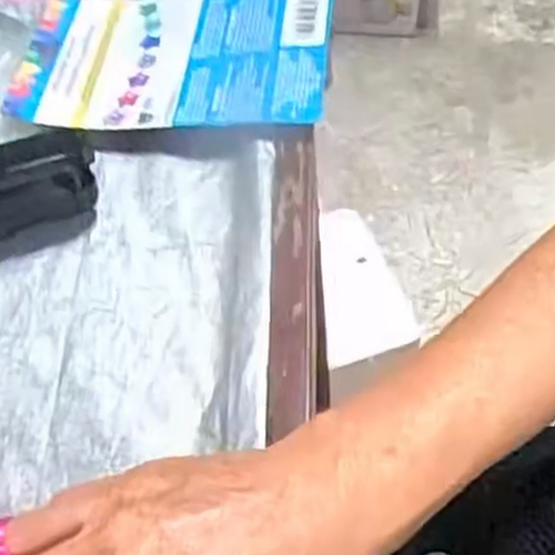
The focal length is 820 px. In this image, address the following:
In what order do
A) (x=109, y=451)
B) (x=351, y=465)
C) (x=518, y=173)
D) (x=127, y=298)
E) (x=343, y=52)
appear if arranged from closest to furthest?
(x=351, y=465) < (x=109, y=451) < (x=127, y=298) < (x=518, y=173) < (x=343, y=52)

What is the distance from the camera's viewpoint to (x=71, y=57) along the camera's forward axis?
1.638 feet

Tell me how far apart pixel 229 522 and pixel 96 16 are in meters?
0.36

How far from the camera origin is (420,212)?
1.32 m

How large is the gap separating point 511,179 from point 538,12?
422mm

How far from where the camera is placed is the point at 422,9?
153.3cm

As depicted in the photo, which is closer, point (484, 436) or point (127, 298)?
point (484, 436)

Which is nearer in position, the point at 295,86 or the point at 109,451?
the point at 109,451

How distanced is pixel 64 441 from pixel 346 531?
15.5 cm

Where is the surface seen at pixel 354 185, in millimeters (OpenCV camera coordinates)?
(126, -149, 1337)

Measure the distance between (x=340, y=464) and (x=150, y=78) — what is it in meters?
0.28

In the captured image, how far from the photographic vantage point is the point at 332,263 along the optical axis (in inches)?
45.79

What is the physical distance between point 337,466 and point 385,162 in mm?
1118

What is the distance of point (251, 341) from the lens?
379mm

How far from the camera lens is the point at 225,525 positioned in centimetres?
27.4

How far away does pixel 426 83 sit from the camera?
1.46 m

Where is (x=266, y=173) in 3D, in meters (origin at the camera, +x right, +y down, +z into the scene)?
(-0.006, -0.055, 0.440)

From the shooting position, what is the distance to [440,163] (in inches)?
54.31

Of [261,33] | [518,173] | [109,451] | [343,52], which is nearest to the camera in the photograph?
[109,451]

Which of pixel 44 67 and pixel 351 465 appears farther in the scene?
pixel 44 67

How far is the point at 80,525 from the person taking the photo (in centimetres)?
28.4

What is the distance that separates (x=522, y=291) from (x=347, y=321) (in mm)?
856

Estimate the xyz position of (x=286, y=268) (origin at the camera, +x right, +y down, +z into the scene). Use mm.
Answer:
(5, -5, 402)
